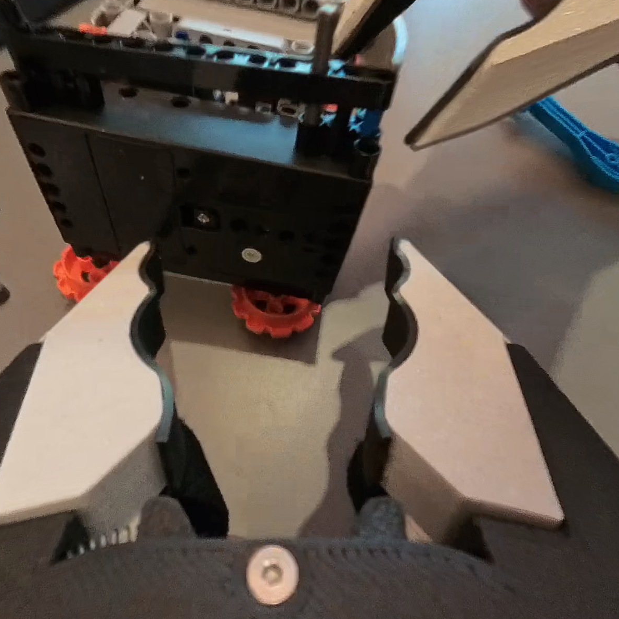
What distance separates the grey table near x=479, y=271 from the camera (cm)? Roughly is fine. 22 centimeters
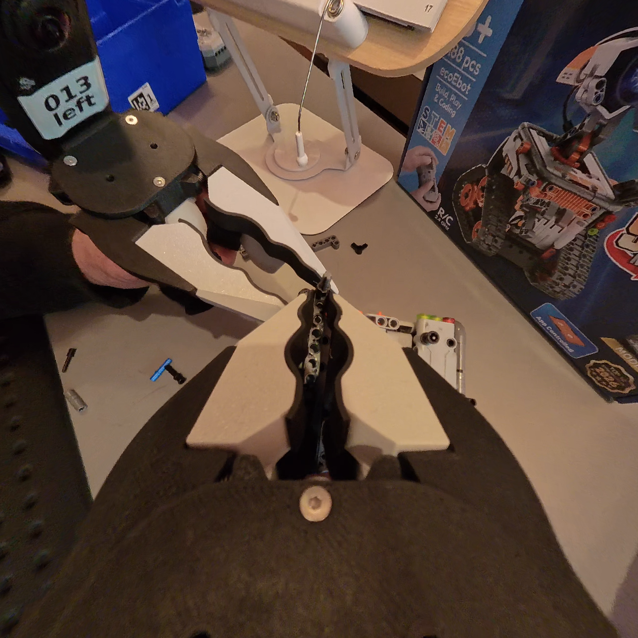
What distance separates the spot at x=314, y=250 from the camera (cm)? Roughly is fine. 31 centimeters
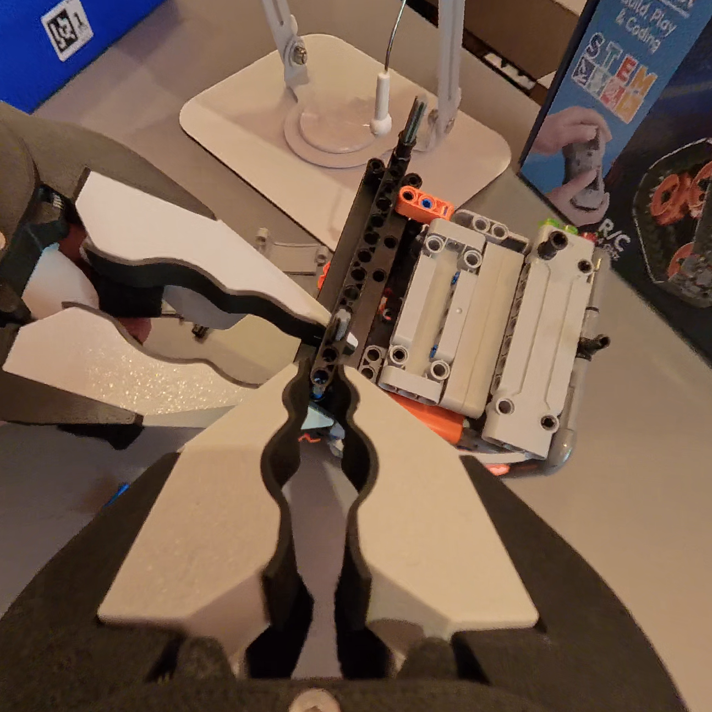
What distance separates the long black holed beam near x=369, y=249 from the camera (cm)? Roughly is fine. 17 centimeters
